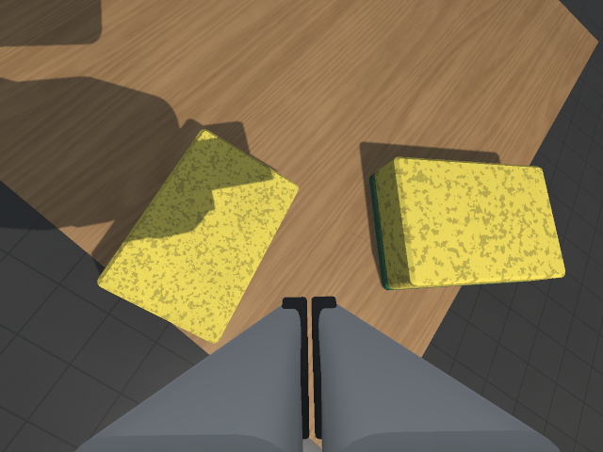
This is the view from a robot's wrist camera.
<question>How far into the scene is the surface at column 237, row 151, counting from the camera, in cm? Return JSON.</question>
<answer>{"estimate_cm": 19.2}</answer>
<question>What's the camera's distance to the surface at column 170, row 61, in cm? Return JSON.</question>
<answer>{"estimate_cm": 21.7}</answer>
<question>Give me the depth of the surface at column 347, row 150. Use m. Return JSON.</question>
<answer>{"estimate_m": 0.241}</answer>
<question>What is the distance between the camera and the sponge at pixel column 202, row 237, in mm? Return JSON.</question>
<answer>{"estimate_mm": 176}</answer>
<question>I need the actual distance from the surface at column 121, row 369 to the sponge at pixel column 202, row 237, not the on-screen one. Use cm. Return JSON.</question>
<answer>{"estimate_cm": 7.1}</answer>
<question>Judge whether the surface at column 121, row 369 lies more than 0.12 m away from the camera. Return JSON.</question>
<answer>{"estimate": true}</answer>
